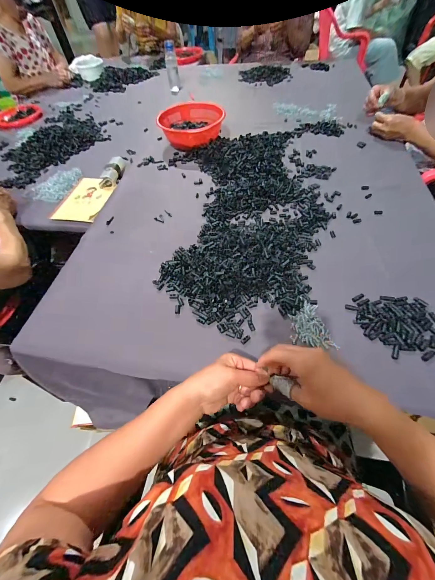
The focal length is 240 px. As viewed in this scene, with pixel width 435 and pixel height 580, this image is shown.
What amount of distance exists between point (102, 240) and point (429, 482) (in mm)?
704

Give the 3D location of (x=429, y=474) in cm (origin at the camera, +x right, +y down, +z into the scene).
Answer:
(22.0, 19.2, 25.1)

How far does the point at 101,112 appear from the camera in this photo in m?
1.260

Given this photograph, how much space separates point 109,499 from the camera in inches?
11.07

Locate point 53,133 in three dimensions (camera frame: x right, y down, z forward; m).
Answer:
(-0.679, -0.650, 1.002)

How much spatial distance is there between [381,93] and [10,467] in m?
2.175

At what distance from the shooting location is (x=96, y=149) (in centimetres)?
99.5

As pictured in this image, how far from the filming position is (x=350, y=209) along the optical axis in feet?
2.134

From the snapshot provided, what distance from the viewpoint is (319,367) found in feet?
0.927

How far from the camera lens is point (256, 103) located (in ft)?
4.149

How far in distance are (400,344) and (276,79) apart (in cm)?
150.2

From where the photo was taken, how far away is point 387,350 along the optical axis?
42.8 cm

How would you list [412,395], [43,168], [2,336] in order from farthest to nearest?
1. [43,168]
2. [2,336]
3. [412,395]

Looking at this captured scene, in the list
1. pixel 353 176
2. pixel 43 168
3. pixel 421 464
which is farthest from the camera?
pixel 43 168

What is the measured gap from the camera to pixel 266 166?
760 mm

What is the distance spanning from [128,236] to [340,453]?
0.652 m

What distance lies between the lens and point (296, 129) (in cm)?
94.8

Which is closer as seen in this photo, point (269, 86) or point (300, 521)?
point (300, 521)

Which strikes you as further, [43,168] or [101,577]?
[43,168]

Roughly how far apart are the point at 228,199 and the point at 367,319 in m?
0.454

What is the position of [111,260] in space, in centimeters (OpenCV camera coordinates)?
(-25.4, -7.1, 58.0)

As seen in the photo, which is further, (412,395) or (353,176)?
(353,176)

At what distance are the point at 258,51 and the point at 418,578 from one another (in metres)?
2.353
